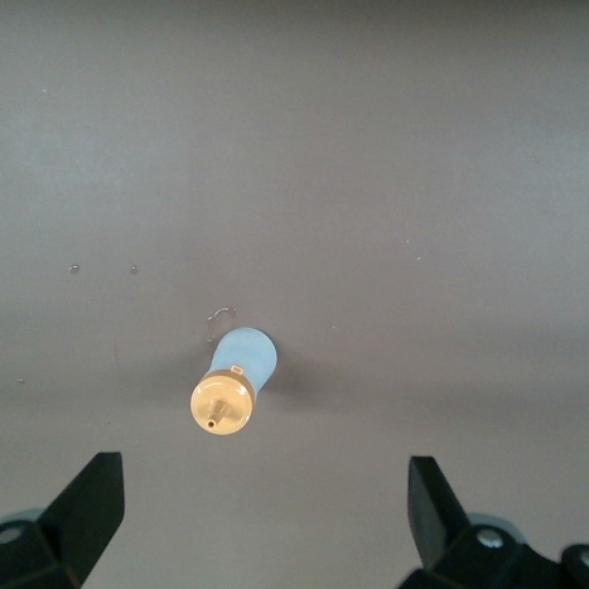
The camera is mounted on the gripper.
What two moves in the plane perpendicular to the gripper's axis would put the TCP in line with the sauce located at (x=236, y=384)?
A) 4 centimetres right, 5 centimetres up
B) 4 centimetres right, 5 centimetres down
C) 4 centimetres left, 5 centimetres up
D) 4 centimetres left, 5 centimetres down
D)
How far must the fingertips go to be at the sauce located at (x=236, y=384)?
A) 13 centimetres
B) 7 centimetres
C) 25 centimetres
C)
